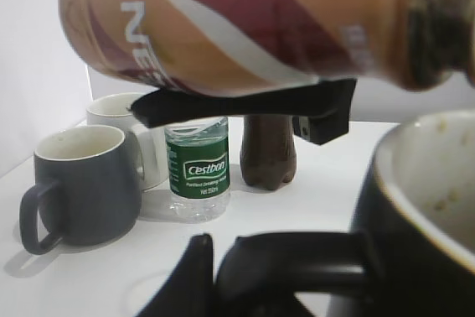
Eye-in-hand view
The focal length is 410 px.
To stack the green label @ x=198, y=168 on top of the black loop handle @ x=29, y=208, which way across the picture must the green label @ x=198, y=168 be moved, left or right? Left.
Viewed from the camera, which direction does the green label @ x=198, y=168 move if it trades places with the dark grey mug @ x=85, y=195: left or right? Left.
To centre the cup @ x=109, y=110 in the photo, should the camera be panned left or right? Left.
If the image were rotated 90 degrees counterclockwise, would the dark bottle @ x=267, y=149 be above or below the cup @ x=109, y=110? Above.
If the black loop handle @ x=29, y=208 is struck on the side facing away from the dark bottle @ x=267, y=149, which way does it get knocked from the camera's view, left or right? Right.
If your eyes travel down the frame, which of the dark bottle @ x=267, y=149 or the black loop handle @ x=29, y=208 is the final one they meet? The black loop handle.
